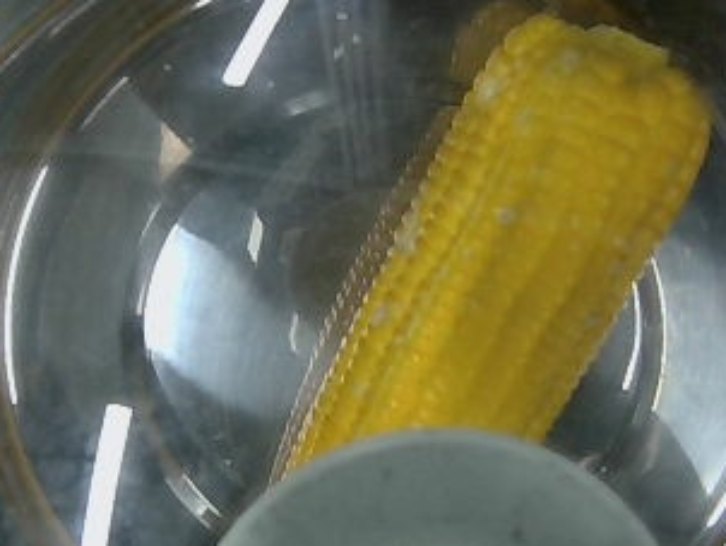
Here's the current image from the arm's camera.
farther from camera: the spot at pixel 183,316 than the spot at pixel 474,371? yep
Does the gap between the lens and the spot at pixel 66,236 exceed 0.5 m? nope
What's the camera depth reading for the spot at pixel 361,114, in metres? A rough figure will do. 0.25 m or so.
Which one's nearer, the spot at pixel 364,489 or the spot at pixel 200,477? Pretty sure it's the spot at pixel 364,489.
What's the depth to the spot at pixel 691,419, in metres? A rough figure will do. It's about 0.28 m away.
